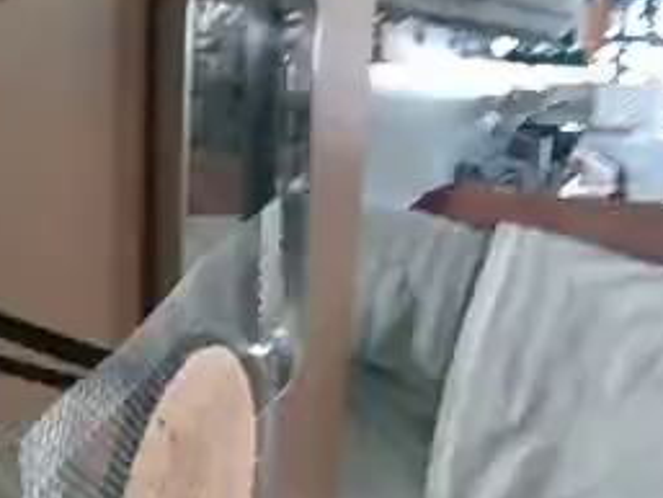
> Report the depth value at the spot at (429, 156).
Looks like 568.5 cm.
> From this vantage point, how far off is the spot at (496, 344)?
Estimated at 101.4 cm.
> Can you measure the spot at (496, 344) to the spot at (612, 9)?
approx 547.8 cm
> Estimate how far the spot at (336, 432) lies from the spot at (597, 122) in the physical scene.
It comes to 558.9 cm.
